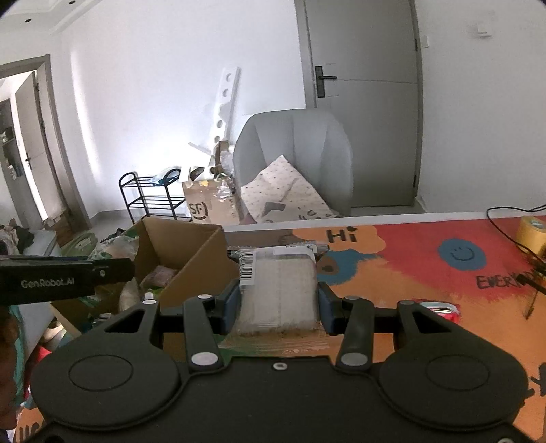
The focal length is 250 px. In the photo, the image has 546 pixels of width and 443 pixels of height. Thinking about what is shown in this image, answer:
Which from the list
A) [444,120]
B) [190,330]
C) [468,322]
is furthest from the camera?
[444,120]

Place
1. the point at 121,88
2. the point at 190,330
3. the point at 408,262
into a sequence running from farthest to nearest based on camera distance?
the point at 121,88, the point at 408,262, the point at 190,330

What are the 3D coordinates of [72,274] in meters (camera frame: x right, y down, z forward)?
(-0.109, 0.026, 0.100)

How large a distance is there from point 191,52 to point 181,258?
6.011ft

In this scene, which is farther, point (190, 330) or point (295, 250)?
point (295, 250)

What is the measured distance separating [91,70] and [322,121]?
2.277 metres

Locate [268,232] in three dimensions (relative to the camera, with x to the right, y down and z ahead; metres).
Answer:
(-0.021, 0.014, 0.478)

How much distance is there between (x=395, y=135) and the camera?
1.673 m

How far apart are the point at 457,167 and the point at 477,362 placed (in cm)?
155.1

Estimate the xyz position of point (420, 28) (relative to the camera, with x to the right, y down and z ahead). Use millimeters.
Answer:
(989, -1388, 1186)

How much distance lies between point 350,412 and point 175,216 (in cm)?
198.3

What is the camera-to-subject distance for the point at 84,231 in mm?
2209

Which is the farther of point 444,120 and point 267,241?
point 444,120

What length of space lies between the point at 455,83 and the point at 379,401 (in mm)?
1600

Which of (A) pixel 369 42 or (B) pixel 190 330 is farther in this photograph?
(A) pixel 369 42

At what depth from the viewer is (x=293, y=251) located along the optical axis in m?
0.145

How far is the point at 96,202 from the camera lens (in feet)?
7.519

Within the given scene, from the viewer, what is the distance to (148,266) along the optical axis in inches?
14.39

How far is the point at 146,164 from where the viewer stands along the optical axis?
200.2 centimetres

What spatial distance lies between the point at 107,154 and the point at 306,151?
2.088 meters

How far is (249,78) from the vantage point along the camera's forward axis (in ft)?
5.197

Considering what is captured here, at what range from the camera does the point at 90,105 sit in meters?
1.745

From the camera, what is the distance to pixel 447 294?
284mm
